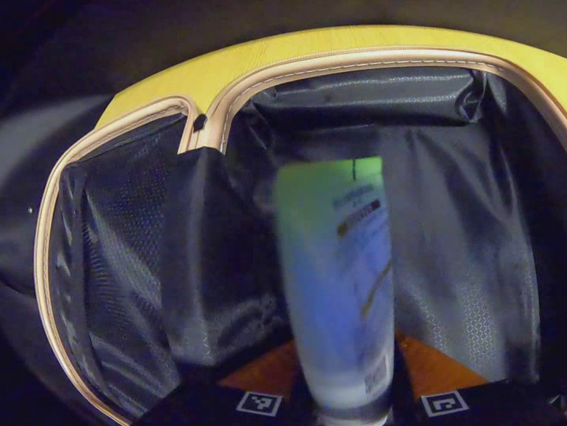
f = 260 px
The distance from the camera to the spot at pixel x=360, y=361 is 60 mm.
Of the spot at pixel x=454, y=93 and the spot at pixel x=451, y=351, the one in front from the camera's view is the spot at pixel x=451, y=351.
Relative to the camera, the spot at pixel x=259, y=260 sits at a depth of 140 mm.
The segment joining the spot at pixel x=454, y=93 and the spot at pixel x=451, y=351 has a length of 209 mm.
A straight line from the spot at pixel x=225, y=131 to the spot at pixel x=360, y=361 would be 148 mm long.
